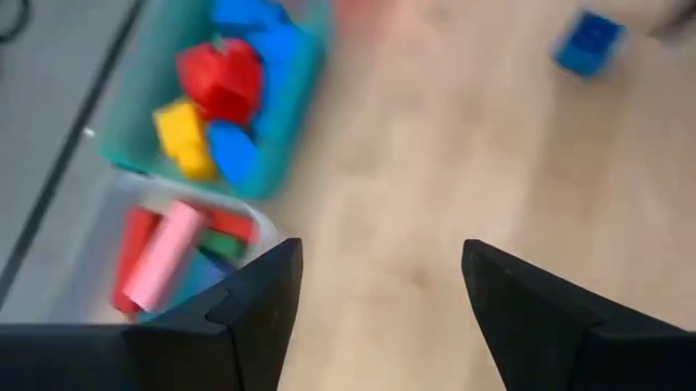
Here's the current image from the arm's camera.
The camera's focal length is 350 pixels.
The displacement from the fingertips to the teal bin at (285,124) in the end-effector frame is 58 millimeters to the left, 19 millimeters up and 162 millimeters forward.
